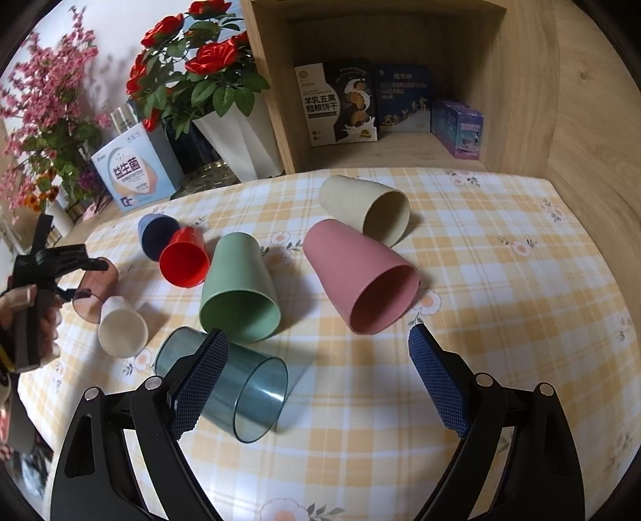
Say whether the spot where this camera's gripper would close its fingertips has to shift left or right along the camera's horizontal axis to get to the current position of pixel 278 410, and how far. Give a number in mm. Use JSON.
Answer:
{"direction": "left", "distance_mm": 32}

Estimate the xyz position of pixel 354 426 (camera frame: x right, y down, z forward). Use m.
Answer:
(0.029, 0.122, 0.159)

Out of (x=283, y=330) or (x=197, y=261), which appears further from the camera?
(x=197, y=261)

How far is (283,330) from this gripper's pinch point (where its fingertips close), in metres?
0.107

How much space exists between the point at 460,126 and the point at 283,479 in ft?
2.016

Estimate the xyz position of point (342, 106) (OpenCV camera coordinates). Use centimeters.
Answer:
(6.0, -37.7, 49.4)

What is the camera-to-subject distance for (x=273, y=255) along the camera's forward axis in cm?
30.1

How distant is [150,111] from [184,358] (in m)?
0.393

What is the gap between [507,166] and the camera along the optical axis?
34.5 cm

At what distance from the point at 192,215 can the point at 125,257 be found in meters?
0.164

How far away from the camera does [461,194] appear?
325mm

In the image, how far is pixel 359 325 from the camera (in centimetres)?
20.5

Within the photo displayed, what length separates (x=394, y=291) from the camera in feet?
0.711

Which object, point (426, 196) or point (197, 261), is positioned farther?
point (426, 196)

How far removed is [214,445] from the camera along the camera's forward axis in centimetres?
15.8

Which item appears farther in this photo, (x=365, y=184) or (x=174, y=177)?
(x=174, y=177)

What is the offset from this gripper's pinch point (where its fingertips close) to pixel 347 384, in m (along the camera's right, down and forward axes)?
(0.024, 0.059, 0.055)

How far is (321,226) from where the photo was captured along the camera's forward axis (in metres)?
0.236

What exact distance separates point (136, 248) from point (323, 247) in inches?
15.68

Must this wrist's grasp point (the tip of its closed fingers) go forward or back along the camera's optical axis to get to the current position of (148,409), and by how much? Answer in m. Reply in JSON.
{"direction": "back", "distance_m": 0.075}

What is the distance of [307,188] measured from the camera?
1.287ft

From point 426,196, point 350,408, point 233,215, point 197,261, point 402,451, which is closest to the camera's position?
point 402,451

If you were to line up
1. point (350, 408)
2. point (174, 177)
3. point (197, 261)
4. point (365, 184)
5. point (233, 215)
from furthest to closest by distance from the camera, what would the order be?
point (174, 177)
point (233, 215)
point (197, 261)
point (365, 184)
point (350, 408)

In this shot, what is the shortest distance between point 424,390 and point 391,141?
1.860 feet

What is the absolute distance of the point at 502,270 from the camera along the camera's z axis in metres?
0.223

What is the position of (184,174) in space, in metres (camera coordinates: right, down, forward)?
(-0.386, -0.269, 0.615)

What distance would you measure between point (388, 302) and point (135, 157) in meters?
0.690
